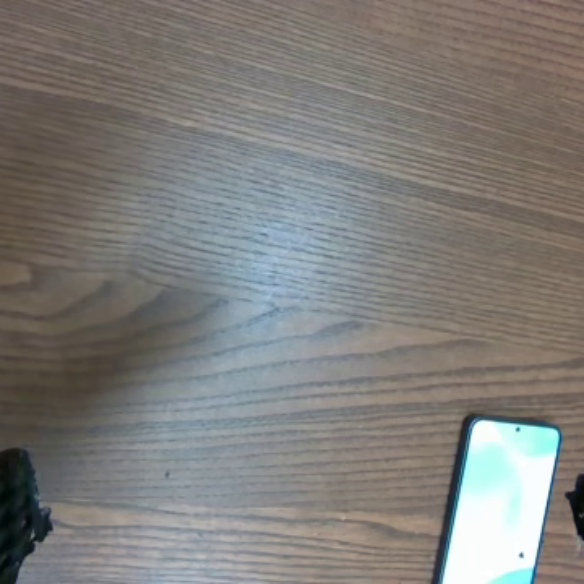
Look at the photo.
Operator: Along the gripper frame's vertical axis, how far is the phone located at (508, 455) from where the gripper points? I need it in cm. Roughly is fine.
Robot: You'd move 18 cm down.
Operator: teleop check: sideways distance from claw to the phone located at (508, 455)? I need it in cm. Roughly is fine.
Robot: Estimate: 14 cm to the right.
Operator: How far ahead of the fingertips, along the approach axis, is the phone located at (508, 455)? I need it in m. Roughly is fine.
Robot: Roughly 0.20 m.
